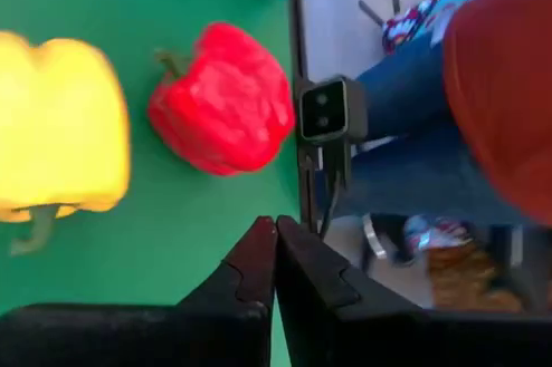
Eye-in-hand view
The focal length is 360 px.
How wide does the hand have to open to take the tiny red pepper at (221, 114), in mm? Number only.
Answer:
82
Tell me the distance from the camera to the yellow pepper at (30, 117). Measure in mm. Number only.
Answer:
133
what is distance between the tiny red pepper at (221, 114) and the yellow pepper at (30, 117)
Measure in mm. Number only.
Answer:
92
